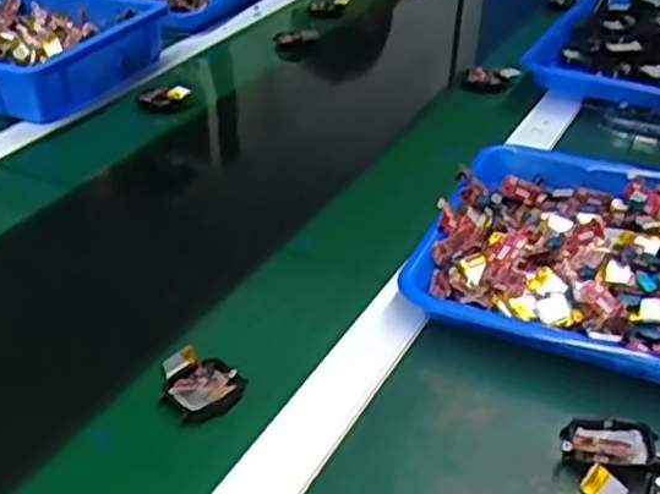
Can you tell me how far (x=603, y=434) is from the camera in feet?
1.490

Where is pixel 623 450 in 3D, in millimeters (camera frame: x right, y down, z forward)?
(159, 111, 446)

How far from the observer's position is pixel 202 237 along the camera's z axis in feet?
5.147

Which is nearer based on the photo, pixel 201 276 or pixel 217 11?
pixel 217 11

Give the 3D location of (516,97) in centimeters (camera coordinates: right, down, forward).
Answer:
(19.9, -16.1, 89.5)

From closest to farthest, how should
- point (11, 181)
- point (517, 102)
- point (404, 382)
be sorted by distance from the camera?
point (404, 382), point (11, 181), point (517, 102)

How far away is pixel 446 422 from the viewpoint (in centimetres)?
47.2

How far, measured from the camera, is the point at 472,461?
1.465ft

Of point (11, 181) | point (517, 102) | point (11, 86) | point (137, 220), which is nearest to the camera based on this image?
point (11, 181)

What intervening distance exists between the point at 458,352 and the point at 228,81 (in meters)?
2.189

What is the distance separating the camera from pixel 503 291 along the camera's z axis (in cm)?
53.0

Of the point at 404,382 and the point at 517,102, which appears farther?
the point at 517,102

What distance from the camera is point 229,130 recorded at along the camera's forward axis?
2766 mm

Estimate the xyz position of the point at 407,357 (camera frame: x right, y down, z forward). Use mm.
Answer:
(48, 69, 505)

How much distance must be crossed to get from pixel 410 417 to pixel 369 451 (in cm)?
4.2

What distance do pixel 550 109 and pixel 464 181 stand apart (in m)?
0.248

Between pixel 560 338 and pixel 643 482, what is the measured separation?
9.9 cm

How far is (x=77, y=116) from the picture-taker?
824 mm

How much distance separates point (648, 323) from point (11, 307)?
0.739m

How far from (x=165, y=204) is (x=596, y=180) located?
967 millimetres

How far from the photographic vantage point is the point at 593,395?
50.3 cm

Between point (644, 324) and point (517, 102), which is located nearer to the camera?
point (644, 324)

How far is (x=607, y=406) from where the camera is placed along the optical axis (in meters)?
0.490
